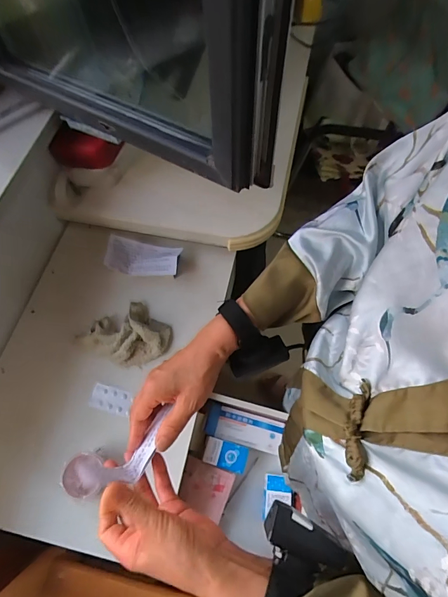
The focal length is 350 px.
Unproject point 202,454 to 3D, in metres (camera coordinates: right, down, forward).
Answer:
(-0.042, 0.296, 0.671)

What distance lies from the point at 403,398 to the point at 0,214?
2.438ft

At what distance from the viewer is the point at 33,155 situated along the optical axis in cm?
68.2

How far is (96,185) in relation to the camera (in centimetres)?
74.9

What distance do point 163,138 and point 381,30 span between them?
3.404 feet

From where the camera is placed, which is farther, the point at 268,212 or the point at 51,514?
the point at 268,212

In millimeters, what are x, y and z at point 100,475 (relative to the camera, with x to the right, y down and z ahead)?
(-131, 187, 373)

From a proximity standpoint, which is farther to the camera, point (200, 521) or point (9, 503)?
point (9, 503)

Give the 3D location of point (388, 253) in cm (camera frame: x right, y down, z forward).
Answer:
(14.0, -3.9, 30.0)

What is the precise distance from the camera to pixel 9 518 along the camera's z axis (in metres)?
0.56

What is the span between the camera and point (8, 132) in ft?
2.27

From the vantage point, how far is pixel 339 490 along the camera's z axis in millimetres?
271

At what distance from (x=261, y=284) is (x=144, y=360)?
36.2 cm

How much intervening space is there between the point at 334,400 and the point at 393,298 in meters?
0.11

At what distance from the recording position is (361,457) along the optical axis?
0.27 meters

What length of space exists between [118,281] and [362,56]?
3.549 feet

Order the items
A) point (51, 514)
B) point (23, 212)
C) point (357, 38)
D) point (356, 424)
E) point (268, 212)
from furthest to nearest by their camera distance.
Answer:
point (268, 212)
point (357, 38)
point (23, 212)
point (51, 514)
point (356, 424)

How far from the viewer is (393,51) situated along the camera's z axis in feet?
3.72

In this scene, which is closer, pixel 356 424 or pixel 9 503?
pixel 356 424

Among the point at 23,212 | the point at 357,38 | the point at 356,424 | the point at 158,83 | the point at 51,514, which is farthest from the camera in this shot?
the point at 357,38

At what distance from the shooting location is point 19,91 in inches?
25.41

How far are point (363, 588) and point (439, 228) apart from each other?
0.953 feet

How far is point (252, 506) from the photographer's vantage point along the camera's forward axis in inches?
25.50
